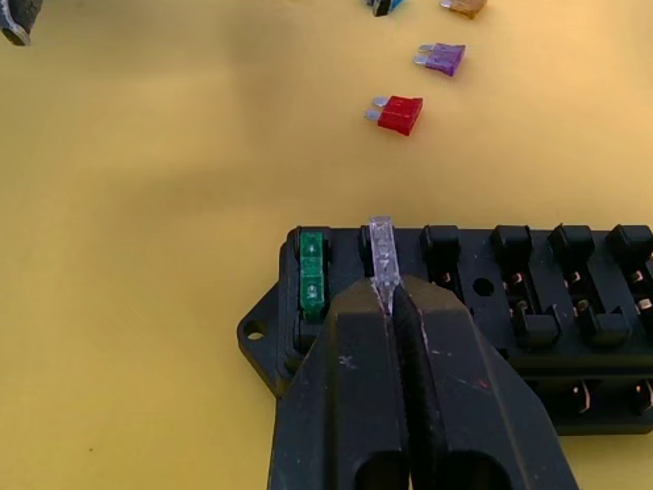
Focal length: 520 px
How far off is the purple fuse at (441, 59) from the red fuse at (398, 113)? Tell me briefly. Approximately 4.5 cm.
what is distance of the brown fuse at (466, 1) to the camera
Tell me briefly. That's 24.9 cm.
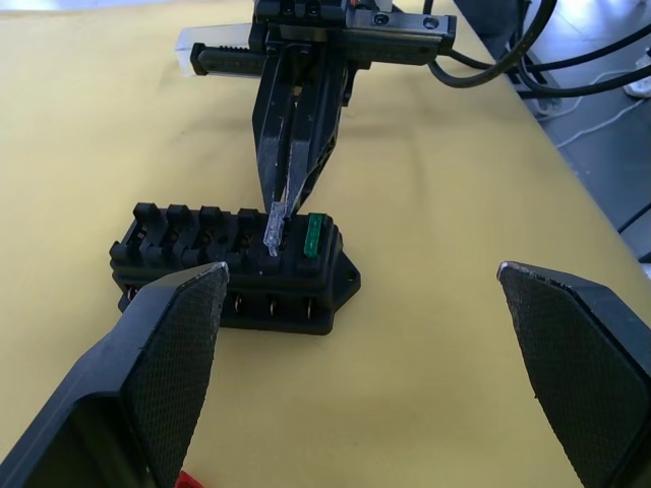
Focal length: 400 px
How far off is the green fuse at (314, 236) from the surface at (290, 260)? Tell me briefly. Approximately 1.4 cm.
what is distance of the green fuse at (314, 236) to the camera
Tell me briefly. That's 15.9 cm.
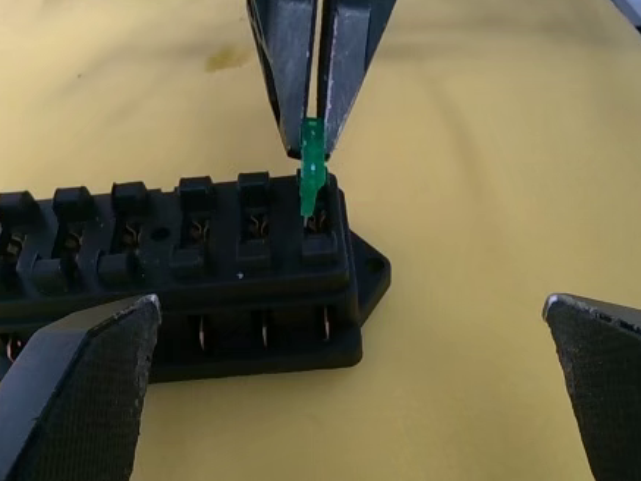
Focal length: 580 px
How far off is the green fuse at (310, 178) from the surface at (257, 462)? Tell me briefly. Approximately 6.7 cm.
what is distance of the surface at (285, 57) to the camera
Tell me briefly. That's 12.6 cm.
